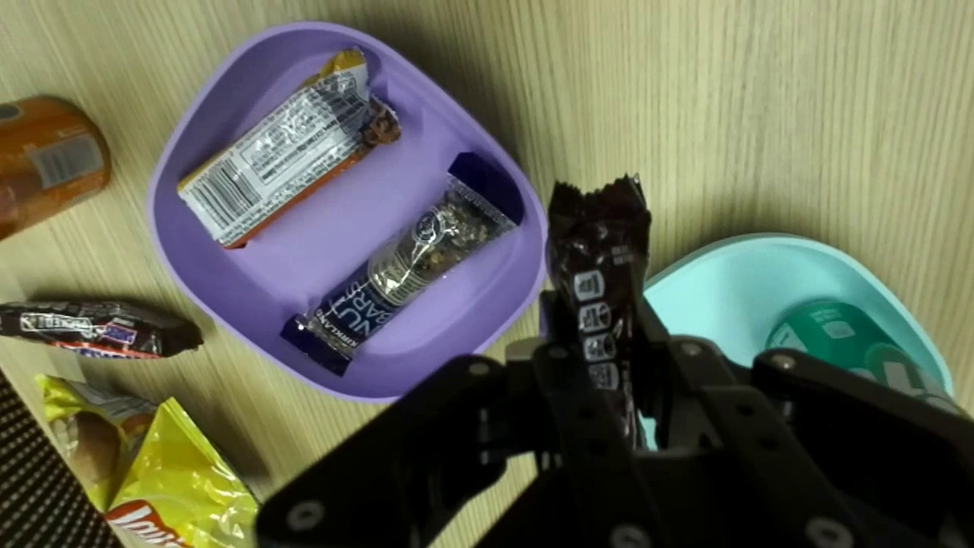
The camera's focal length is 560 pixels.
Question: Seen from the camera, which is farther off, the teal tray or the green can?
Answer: Of the pair the teal tray and the green can, the one farther out is the teal tray.

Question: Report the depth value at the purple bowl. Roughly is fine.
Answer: The range from the camera to the purple bowl is 0.31 meters.

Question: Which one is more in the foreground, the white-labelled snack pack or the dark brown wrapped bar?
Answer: The white-labelled snack pack and the dark brown wrapped bar differ in depth, and the closer of them is the dark brown wrapped bar.

